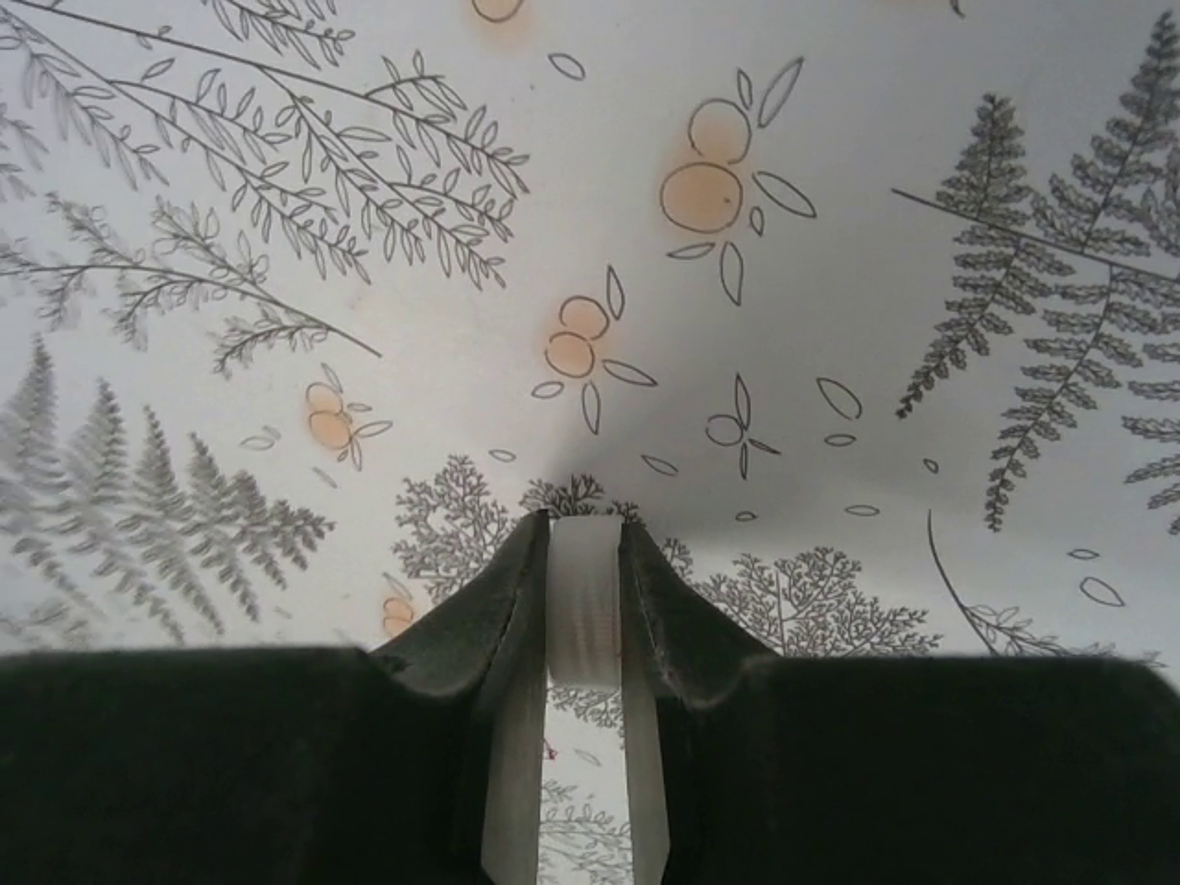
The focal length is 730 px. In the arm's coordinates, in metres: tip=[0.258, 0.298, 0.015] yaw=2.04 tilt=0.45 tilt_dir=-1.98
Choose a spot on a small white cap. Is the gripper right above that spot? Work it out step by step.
Small white cap: at (585, 618)
Where the gripper would land: (585, 532)
Offset right in the image ≈ 0.005 m
Offset up in the image ≈ -0.009 m
Image right, in the arm's axes = (cos(yaw), sin(yaw)) = (cos(2.04), sin(2.04)) = (-0.452, 0.892)
Image up, in the arm's axes = (-sin(yaw), cos(yaw)) = (-0.892, -0.452)
Move = offset right × image right + offset up × image up = 0.005 × (-0.452, 0.892) + (-0.009) × (-0.892, -0.452) = (0.006, 0.009) m
Goal = tip + move = (0.258, 0.298) + (0.006, 0.009) = (0.264, 0.307) m
Length of the move = √(0.006² + 0.009²) = 0.011 m
Lined up (within 0.02 m)? 0.011 < 0.02, so yes
